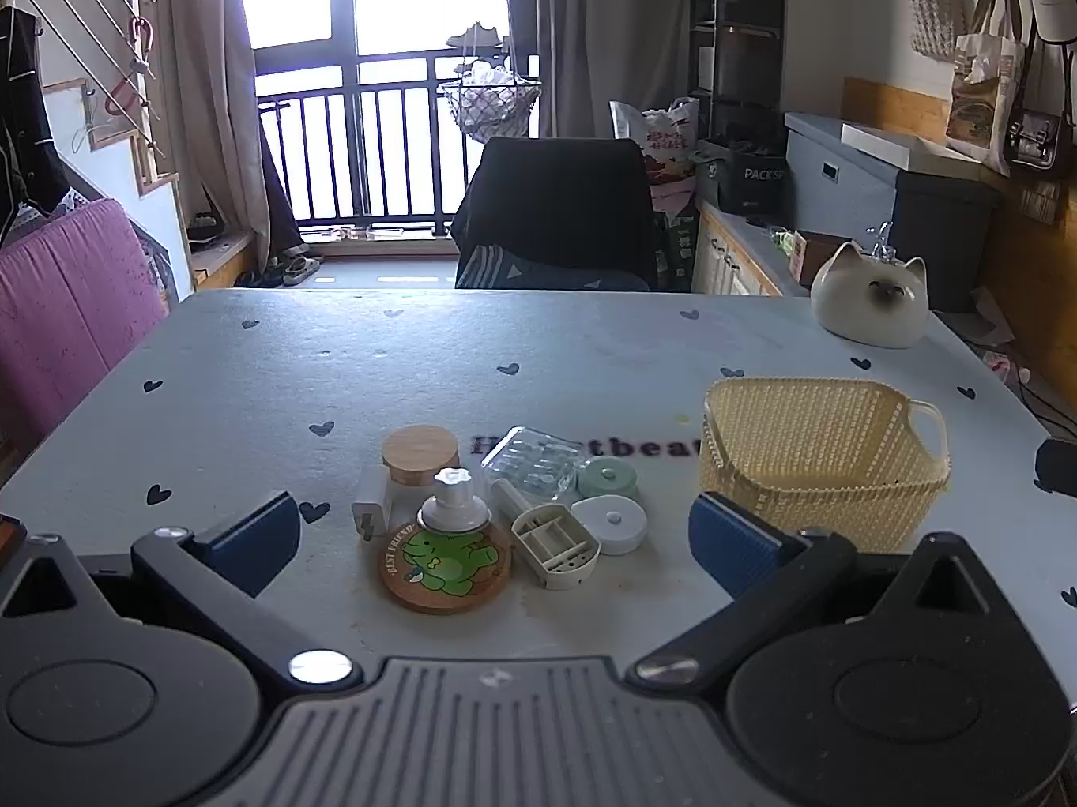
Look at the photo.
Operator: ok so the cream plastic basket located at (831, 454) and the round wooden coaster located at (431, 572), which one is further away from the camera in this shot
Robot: cream plastic basket
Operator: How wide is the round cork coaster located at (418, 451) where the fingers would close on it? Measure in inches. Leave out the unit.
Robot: 2.6
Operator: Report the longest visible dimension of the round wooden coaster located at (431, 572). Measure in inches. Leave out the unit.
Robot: 3.6
